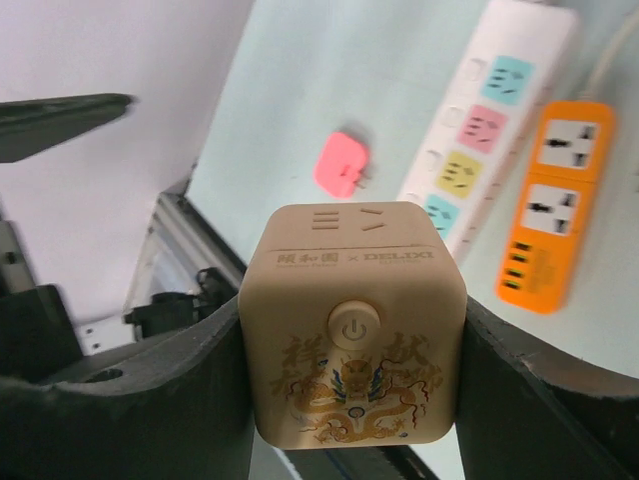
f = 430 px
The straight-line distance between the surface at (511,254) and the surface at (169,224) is 593 mm.
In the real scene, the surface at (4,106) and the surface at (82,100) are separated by 23 mm, point to point.
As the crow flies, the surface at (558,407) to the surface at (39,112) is 180 mm.
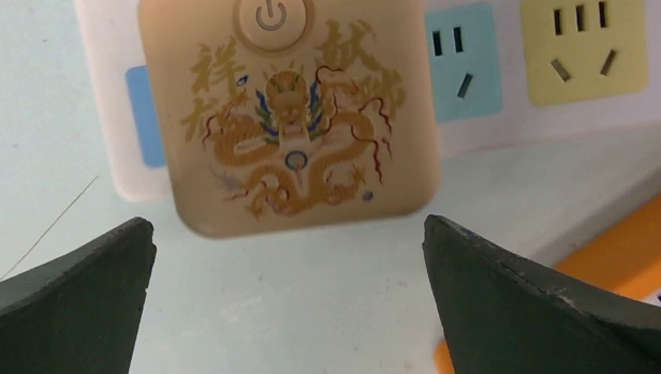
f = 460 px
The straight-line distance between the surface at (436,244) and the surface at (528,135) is 45 mm.
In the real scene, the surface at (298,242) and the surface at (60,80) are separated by 117 mm, point to point.
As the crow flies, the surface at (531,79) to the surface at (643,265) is 72 mm.
